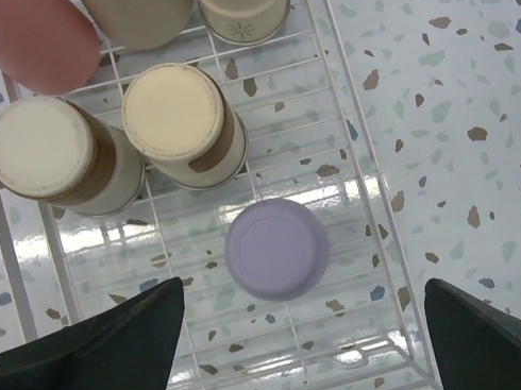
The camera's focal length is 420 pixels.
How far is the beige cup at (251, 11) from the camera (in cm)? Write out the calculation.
Physical size ~ 7.0 cm
Edges: (201, 11), (288, 11)
Size in the image = 288 - 201 = 87 px
Distance = focal length * physical size / size in the image = 420 * 7.0 / 87 = 33.8 cm
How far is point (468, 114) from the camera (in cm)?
39.9
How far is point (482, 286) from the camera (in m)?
0.393
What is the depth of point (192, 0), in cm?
34.8
